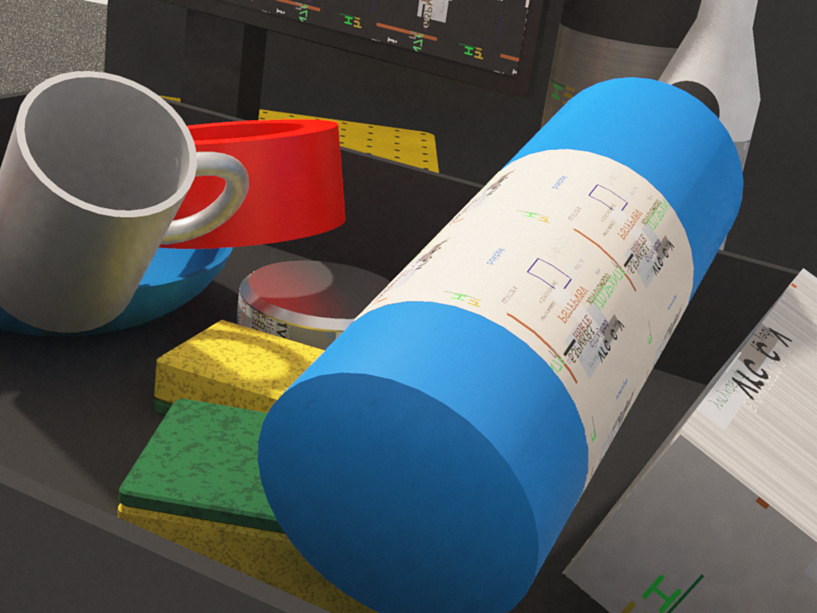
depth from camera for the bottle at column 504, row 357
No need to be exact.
Around 33 cm
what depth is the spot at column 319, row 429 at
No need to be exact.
Around 34 cm
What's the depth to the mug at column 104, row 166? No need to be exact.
Around 53 cm
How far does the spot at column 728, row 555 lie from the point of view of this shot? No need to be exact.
Around 38 cm
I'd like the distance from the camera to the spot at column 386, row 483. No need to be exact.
Around 34 cm
